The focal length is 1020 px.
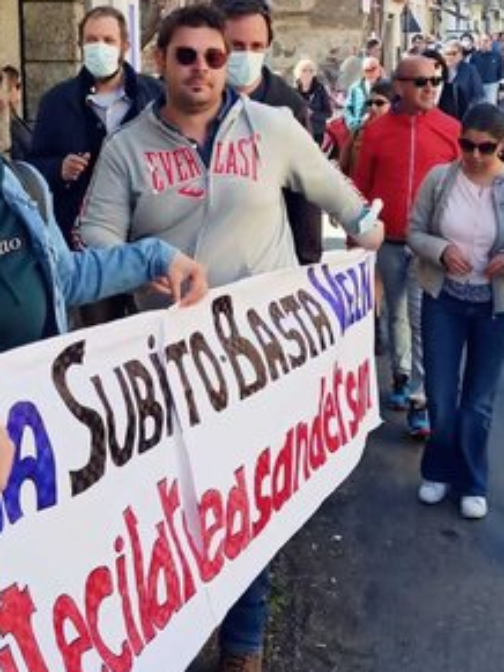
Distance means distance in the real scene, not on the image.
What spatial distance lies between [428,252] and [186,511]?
214cm

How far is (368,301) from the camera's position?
380 cm

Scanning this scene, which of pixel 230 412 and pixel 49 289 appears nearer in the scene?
pixel 49 289

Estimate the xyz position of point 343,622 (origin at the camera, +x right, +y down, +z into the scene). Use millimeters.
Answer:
(328, 1025, 3816)

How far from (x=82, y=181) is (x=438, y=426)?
1.91 meters

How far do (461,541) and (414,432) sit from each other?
1073 mm

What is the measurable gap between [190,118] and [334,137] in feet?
16.4

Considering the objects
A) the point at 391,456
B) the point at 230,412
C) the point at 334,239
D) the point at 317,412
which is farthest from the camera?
the point at 334,239

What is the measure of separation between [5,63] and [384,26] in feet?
106

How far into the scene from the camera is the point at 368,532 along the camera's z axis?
4448 mm

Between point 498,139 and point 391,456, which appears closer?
point 498,139

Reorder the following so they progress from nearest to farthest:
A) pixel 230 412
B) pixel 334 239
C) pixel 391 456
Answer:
pixel 230 412
pixel 391 456
pixel 334 239

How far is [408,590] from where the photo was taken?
4.02 meters

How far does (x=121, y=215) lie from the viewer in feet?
10.2

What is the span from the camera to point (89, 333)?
7.63 feet

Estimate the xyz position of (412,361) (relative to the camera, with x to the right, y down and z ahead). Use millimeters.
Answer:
(898, 134, 5754)

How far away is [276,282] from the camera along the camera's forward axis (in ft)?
10.4

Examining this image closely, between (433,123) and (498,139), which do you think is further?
(433,123)

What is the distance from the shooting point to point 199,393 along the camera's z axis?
2.74 metres

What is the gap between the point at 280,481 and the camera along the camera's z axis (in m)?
3.18

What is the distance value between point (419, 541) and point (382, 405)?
4.90 ft

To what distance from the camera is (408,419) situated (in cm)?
558

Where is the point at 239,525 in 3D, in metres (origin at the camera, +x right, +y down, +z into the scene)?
(-0.04, 0.52, 2.91)
